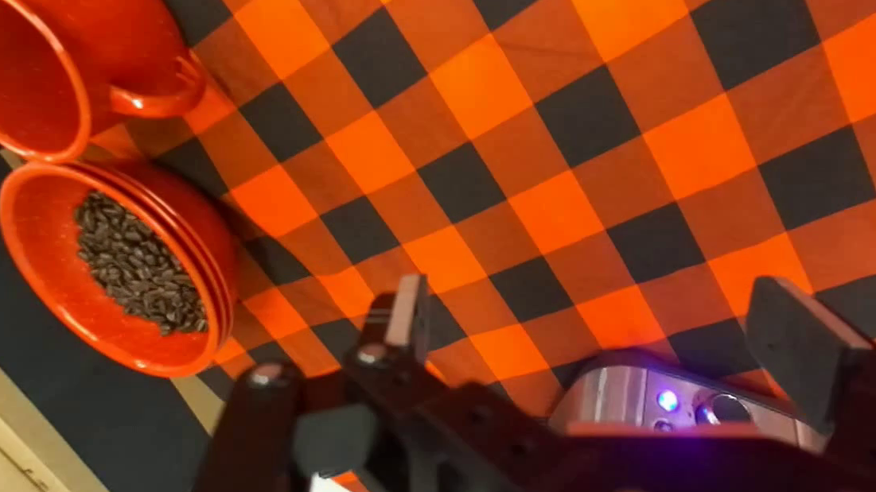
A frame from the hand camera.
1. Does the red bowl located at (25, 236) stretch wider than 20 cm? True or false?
False.
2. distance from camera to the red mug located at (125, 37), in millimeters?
Approximately 298 mm.
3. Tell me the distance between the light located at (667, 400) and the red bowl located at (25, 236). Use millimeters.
Approximately 419 mm.
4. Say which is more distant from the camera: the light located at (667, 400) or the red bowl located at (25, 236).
The red bowl.
